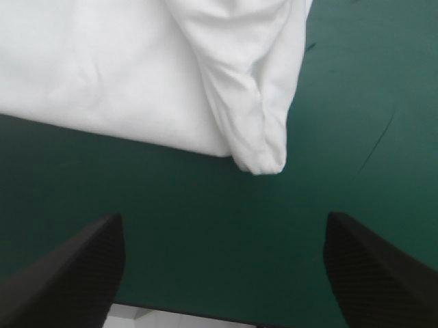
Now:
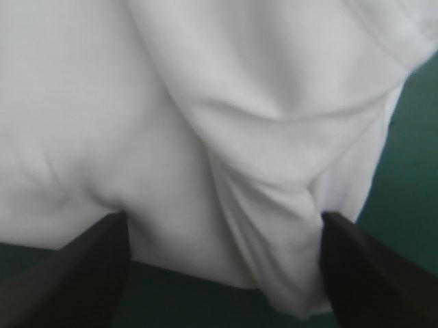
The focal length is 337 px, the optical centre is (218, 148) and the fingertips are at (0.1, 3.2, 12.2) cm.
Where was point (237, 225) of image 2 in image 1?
[213, 101]
